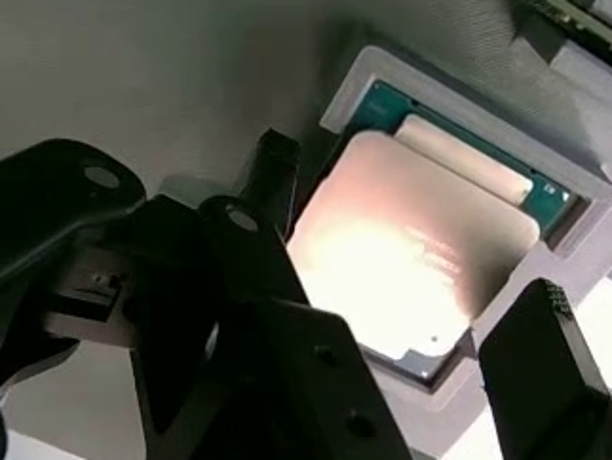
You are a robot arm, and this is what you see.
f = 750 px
Operator: From the camera, how far is the cpu seen at [413, 234]?
A) 22.2 cm
B) 14.7 cm
Robot: B
Operator: Camera distance of the surface at [63, 4]?
A) 14.6 cm
B) 28.4 cm
Robot: A
Operator: distance from the cpu seen at [413, 234] to the surface at [439, 421]?
A) 11.8 cm
B) 6.5 cm
C) 3.6 cm
Robot: B
Operator: Give me the range from the camera to the surface at [554, 432].
A) 8.6 cm
B) 12.2 cm
Robot: B
Operator: Between the surface at [405, 453] and the surface at [249, 59], what's closest to the camera?
A) the surface at [249, 59]
B) the surface at [405, 453]
Robot: B
Operator: Tell me the distance from the viewpoint to the surface at [439, 421].
A) 18.8 cm
B) 10.3 cm
Robot: A
Operator: How far from the camera would you say the surface at [546, 301] is?
A) 71.6 cm
B) 14.2 cm
C) 24.3 cm
D) 41.7 cm
Robot: B
Operator: What's the camera depth reading for the surface at [130, 99]?
A) 28.0 cm
B) 51.1 cm
C) 8.5 cm
D) 15.4 cm
Robot: D
